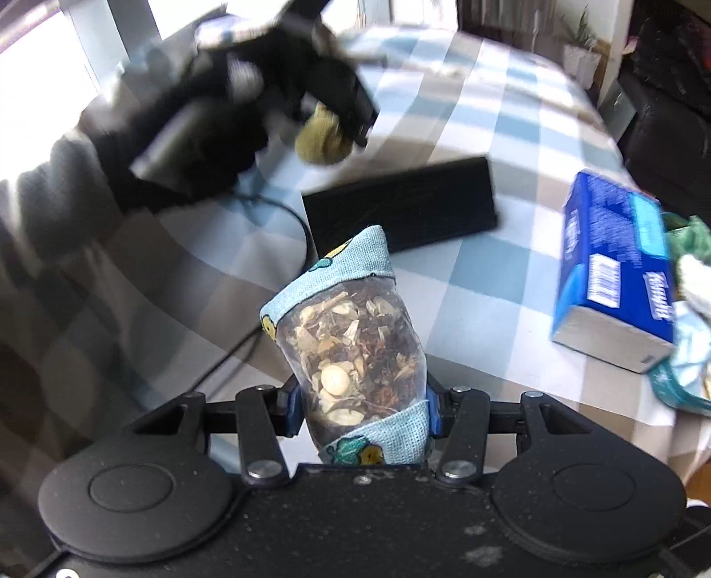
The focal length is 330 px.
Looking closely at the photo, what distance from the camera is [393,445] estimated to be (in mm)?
98

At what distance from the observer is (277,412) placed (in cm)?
9.2

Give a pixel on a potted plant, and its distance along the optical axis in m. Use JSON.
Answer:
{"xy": [578, 49], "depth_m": 0.658}

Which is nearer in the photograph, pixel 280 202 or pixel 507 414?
pixel 507 414

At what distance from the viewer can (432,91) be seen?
0.414 m

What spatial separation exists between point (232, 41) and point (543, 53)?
3.923 feet

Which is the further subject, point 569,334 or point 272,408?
point 569,334

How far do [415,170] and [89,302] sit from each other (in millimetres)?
280

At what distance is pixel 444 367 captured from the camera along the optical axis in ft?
0.715

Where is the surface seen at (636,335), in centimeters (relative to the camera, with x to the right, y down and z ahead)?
(17.8, 2.8, 16.2)

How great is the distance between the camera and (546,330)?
221 mm

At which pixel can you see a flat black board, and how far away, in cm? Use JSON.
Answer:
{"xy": [400, 209], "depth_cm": 24.8}

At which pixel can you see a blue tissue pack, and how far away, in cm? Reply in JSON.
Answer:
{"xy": [618, 271], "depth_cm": 17.4}

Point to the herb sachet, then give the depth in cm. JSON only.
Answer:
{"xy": [351, 351], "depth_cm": 10.5}

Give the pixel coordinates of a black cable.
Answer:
(229, 354)

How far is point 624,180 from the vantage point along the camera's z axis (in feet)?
0.994

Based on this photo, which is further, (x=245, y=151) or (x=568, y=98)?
(x=568, y=98)

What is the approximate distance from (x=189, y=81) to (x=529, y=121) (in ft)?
1.374

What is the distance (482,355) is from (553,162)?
263 mm

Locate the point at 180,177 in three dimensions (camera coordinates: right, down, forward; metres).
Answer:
(-0.105, -0.066, 0.160)

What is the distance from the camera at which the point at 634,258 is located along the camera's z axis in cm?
17.8

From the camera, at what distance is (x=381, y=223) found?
0.821 feet
